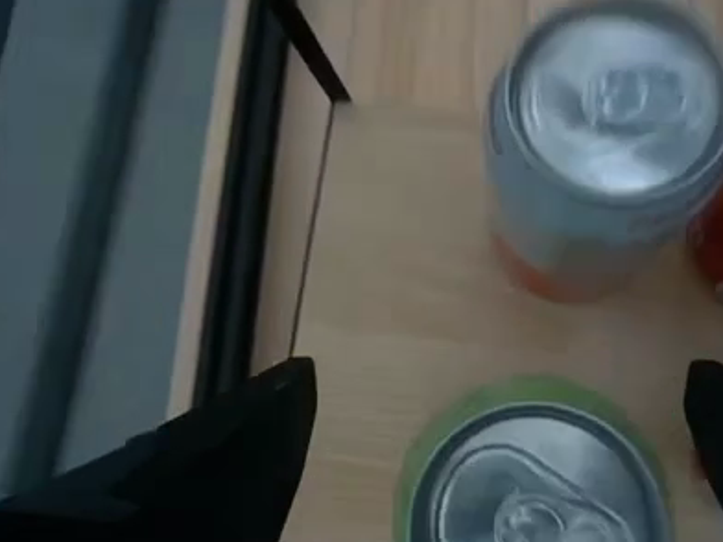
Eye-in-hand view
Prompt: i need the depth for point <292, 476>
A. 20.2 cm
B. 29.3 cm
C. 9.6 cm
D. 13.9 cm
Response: C

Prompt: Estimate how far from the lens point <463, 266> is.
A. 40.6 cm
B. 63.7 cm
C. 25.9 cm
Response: C

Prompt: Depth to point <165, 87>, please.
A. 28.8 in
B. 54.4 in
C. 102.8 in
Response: B

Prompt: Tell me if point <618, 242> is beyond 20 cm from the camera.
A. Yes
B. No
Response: B

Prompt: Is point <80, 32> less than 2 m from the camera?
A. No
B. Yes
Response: B

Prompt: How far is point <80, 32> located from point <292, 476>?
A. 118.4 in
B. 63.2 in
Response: B

